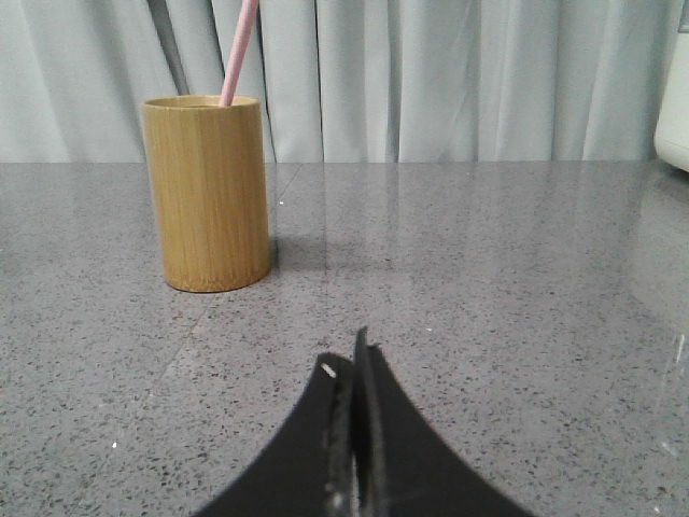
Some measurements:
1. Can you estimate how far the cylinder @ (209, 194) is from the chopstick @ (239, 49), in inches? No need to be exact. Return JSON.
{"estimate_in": 4}
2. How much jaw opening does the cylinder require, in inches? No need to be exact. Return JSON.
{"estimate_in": 3}
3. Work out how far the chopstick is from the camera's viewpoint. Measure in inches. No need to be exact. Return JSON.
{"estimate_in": 13}
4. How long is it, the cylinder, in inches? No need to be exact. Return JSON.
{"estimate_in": 6}
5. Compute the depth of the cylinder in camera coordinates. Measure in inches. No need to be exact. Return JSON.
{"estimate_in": 14}
